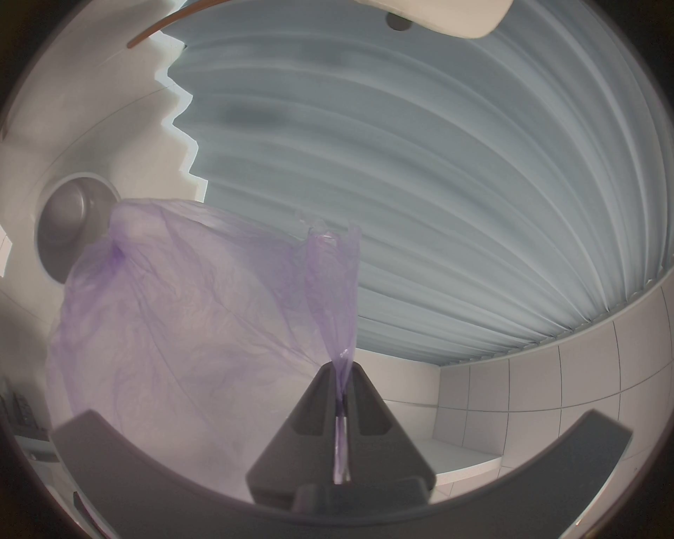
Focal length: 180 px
Is the spot at column 443, row 153 further away from the camera than the spot at column 444, row 210? (yes/no)
Answer:
no
Is the spot at column 498, row 336 further away from the camera than the spot at column 425, row 189? (yes/no)
Answer:
yes
Is the spot at column 457, row 202 further away from the camera than the spot at column 446, row 304? (yes/no)
Answer:
no
Tell me if the spot at column 406, row 199 is nearer to the camera than 40 inches. (yes/no)
Answer:
yes
